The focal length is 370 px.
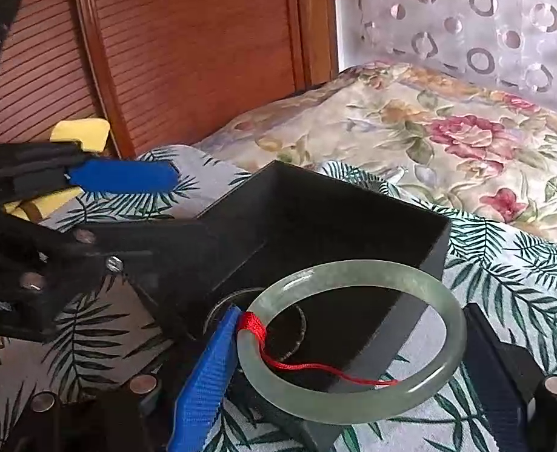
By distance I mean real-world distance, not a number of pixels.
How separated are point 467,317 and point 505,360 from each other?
0.02 metres

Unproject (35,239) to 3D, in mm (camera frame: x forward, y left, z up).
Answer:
(104, 81, -5)

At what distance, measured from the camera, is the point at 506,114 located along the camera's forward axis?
958 millimetres

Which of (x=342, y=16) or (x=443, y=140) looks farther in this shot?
(x=342, y=16)

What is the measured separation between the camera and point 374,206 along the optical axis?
0.21 m

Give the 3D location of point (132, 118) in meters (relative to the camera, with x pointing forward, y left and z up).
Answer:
(0.900, 0.392, 0.273)

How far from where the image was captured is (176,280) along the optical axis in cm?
21.6

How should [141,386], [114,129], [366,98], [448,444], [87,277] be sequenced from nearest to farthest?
[141,386]
[87,277]
[448,444]
[114,129]
[366,98]

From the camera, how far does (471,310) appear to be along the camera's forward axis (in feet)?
0.32

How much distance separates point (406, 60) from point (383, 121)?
1.19m

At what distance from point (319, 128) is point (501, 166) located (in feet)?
1.55

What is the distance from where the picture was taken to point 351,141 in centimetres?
91.1

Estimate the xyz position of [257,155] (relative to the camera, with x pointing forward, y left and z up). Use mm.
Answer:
(843, 49, 160)

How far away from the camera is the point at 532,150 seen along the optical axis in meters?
0.80

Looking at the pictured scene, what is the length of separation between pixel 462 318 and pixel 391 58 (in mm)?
2188

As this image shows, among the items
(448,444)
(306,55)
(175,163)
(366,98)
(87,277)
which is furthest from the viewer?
(306,55)

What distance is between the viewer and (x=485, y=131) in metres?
0.90

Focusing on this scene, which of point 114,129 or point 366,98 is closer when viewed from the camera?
point 114,129

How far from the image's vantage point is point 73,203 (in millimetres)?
384

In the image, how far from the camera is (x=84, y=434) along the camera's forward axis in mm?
66

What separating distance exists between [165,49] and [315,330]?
92.8 cm

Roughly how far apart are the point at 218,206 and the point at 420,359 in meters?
0.15
